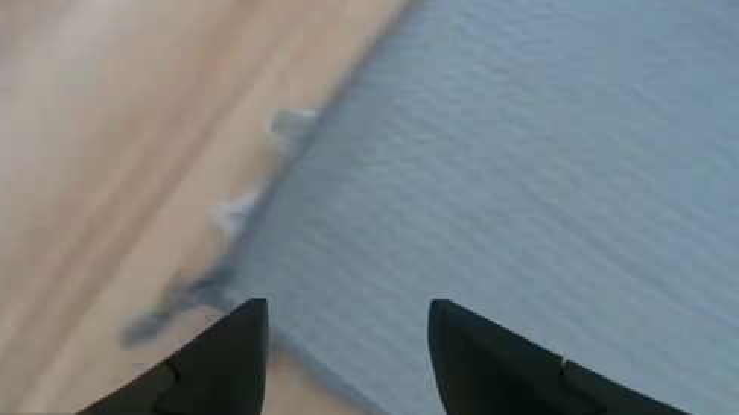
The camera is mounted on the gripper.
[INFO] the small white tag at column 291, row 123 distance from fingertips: 10 centimeters
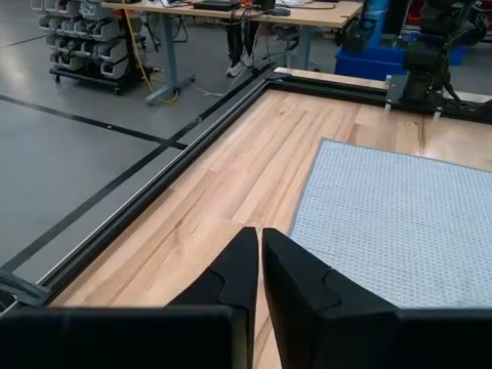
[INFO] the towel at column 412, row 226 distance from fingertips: 45 centimeters
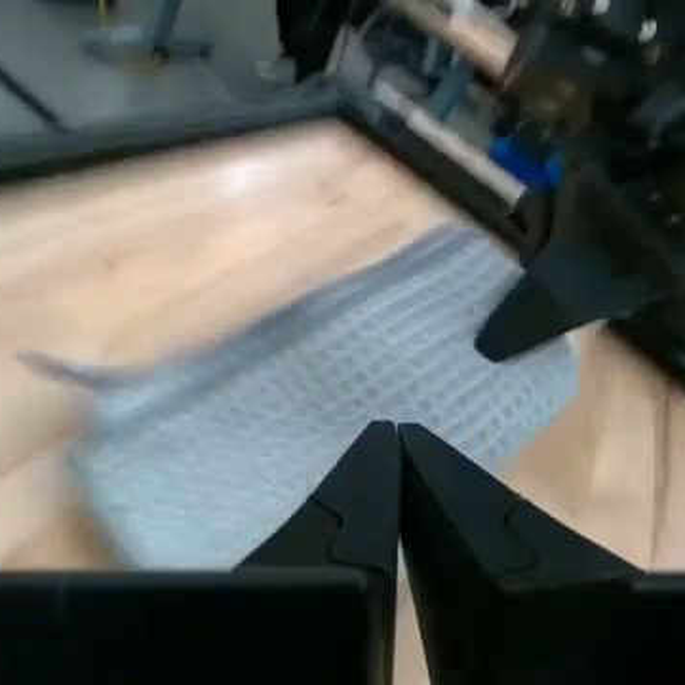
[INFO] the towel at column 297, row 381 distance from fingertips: 12 centimeters
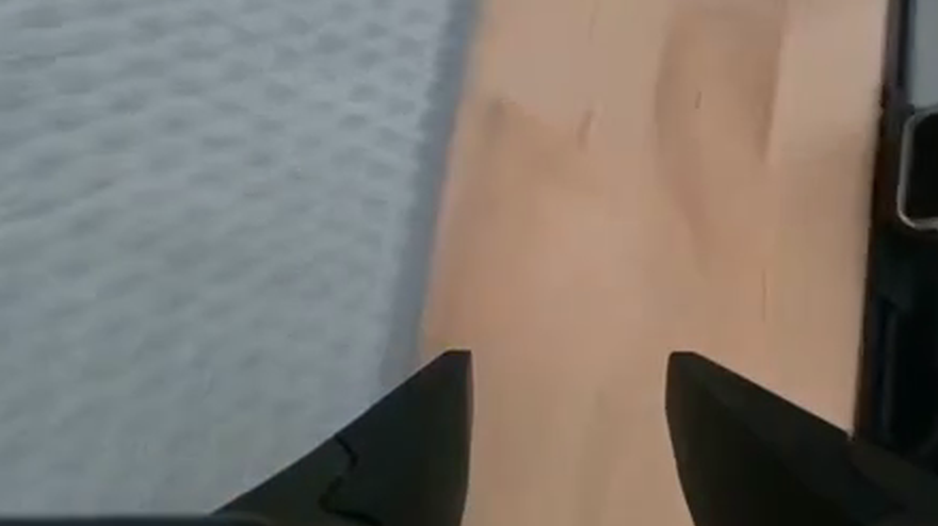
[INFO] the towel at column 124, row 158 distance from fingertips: 8 centimeters
